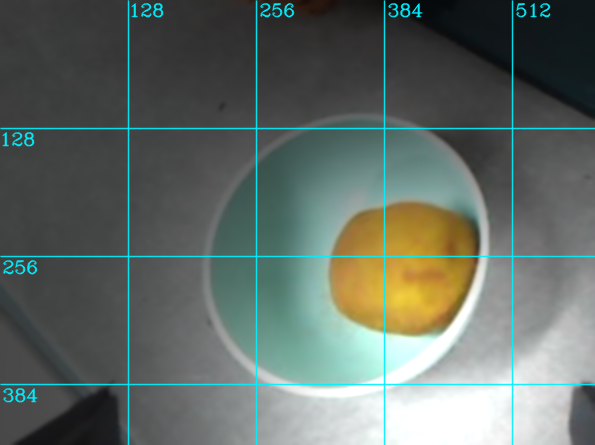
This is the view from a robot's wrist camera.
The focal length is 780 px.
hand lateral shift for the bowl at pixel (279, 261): left: 3 centimetres
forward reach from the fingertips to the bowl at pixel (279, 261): 22 centimetres
